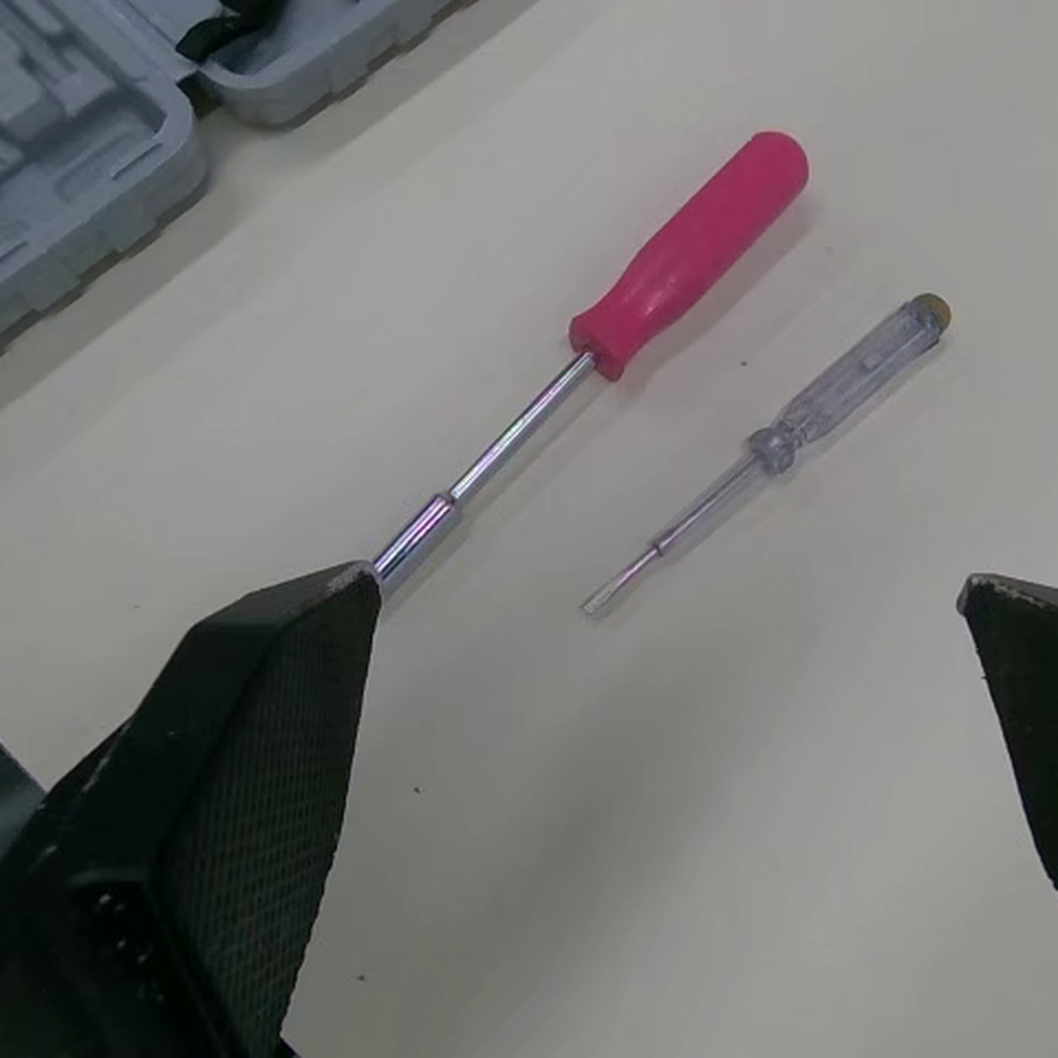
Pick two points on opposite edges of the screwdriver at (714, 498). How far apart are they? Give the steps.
Real span ≈ 13.3 cm
Opposite edges: (583, 610), (944, 303)
Span in pixels = √((944 - 583)² + (610 - 303)²) = 474 px
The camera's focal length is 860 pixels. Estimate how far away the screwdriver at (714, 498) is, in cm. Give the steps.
Distance from the camera = focal length × real span / span in pixels = 860 × 13.3 / 474 = 24.1 cm
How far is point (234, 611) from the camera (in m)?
0.078
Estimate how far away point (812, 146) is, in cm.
25.9
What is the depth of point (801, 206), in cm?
25.4
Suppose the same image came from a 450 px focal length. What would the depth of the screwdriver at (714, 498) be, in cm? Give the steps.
Distance from the camera = focal length × real span / span in pixels = 450 × 13.3 / 474 = 12.6 cm
